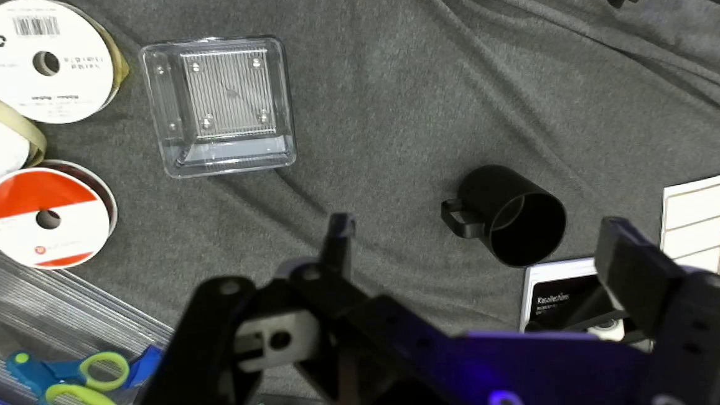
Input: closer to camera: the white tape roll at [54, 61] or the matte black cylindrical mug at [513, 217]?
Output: The white tape roll.
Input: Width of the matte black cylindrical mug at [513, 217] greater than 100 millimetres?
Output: No.
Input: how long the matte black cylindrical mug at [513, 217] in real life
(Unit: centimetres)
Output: 12.3 centimetres.
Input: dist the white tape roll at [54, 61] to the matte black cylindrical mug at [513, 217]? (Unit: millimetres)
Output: 469 millimetres.
